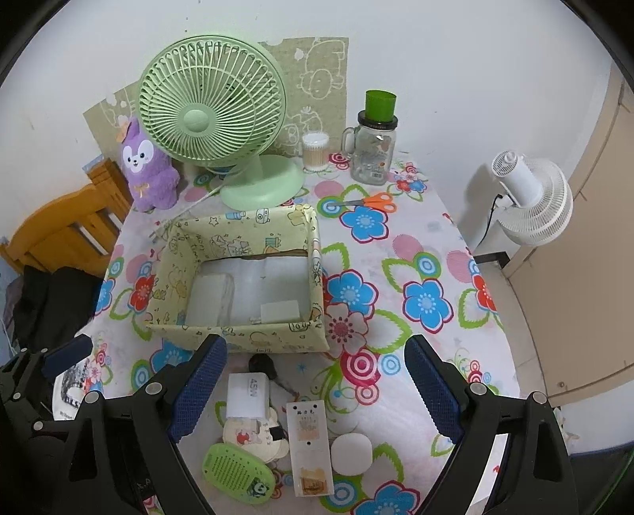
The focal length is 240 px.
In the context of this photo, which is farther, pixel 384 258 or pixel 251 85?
pixel 384 258

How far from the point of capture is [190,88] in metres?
0.19

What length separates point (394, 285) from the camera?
343 mm

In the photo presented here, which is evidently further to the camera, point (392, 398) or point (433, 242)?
point (433, 242)

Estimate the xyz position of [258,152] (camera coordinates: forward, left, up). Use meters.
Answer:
(0.325, 0.084, 0.176)

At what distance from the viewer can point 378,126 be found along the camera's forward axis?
1.144ft

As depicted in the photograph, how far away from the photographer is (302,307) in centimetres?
32.2

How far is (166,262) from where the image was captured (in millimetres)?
266

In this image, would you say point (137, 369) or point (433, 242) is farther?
point (433, 242)

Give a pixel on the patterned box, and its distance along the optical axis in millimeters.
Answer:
[237,337], 220 millimeters

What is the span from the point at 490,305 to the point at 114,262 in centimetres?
71.2

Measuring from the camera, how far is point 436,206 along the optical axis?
43.0cm

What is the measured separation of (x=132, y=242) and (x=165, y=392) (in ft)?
1.64

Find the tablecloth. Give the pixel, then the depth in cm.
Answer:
[396, 253], 37.1 cm

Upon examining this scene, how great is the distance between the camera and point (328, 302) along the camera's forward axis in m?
0.33

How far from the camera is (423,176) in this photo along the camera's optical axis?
482 millimetres

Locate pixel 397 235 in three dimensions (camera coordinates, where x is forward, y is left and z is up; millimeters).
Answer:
(390, -138, 59)

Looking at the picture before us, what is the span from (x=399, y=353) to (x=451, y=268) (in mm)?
170

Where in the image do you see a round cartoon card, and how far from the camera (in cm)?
[254,437], 23.2 cm

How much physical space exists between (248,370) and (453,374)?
0.26 m
